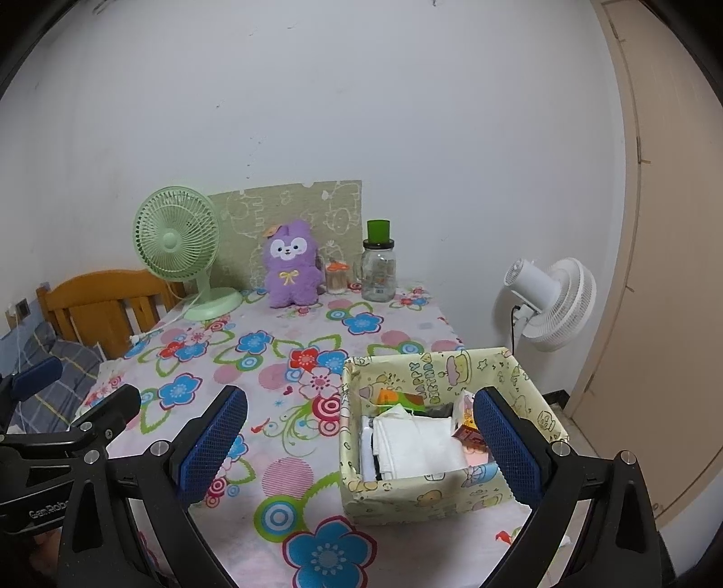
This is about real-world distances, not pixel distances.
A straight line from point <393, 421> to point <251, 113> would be 30.2 inches long.
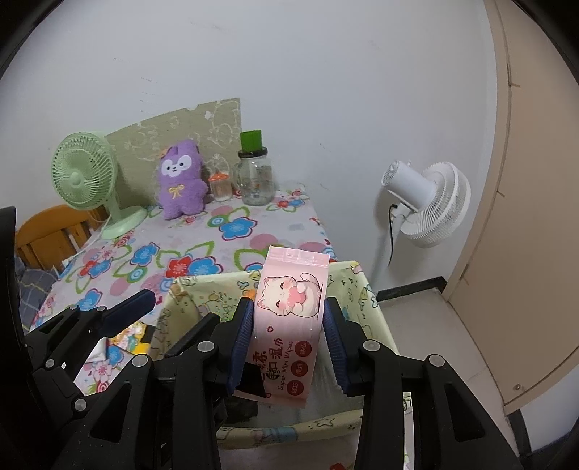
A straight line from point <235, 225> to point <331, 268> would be 12.7 inches long.
